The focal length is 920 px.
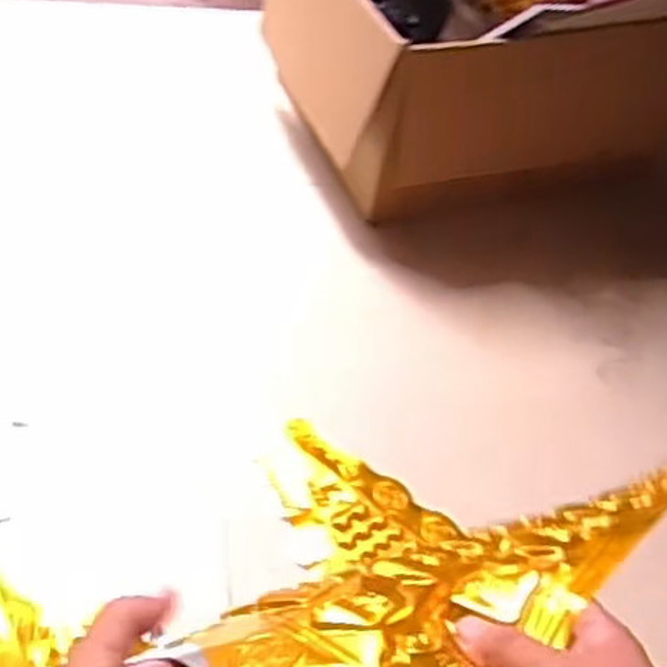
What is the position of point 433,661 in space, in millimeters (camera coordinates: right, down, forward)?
(44, 144, 399)

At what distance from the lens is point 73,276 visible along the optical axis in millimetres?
1228

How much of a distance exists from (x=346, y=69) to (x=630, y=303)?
0.502 metres

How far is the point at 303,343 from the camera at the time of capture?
3.931 ft

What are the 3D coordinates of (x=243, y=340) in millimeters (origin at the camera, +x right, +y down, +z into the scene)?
(-118, 10, 1185)

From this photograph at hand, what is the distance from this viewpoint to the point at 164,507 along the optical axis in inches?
37.58

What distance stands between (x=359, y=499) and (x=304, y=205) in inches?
21.35

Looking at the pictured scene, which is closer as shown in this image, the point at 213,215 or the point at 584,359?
the point at 584,359

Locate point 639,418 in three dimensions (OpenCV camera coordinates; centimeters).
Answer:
(36.2, 10.2, 111.6)

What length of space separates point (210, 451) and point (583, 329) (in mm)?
544

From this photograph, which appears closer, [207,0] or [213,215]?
[213,215]

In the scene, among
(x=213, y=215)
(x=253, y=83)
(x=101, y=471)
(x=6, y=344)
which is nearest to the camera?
(x=101, y=471)

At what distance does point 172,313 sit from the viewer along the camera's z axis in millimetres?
1201

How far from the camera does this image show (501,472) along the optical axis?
1.075 meters

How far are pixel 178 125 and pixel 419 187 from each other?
46.3cm

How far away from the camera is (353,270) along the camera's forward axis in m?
1.293

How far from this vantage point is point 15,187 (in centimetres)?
136.0

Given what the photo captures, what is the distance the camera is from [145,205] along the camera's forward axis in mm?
1379

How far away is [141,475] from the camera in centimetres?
97.8

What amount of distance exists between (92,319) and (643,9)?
807 millimetres

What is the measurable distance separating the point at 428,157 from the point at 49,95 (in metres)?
0.674

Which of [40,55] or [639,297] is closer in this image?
[639,297]

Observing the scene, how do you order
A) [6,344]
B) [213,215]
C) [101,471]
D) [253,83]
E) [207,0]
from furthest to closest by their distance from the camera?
[207,0]
[253,83]
[213,215]
[6,344]
[101,471]
